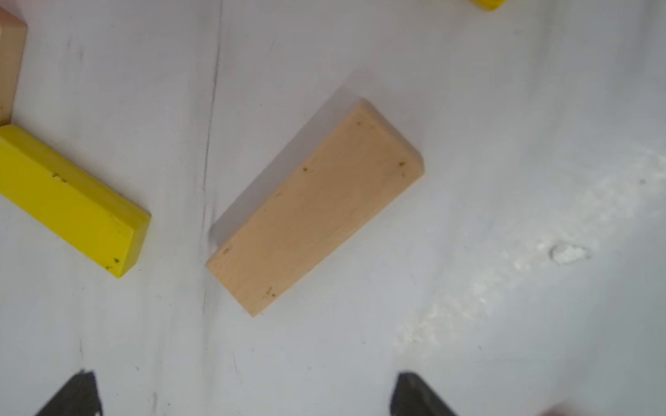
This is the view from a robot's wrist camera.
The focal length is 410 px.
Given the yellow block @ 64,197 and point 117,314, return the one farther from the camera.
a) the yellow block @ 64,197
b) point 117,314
b
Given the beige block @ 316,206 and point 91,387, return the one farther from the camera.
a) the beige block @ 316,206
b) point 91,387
a
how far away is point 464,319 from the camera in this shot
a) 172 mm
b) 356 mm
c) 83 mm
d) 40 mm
a
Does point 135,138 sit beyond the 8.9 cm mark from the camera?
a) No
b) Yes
b
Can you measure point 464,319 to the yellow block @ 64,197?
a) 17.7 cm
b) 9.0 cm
a
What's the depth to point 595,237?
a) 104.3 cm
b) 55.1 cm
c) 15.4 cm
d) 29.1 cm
c
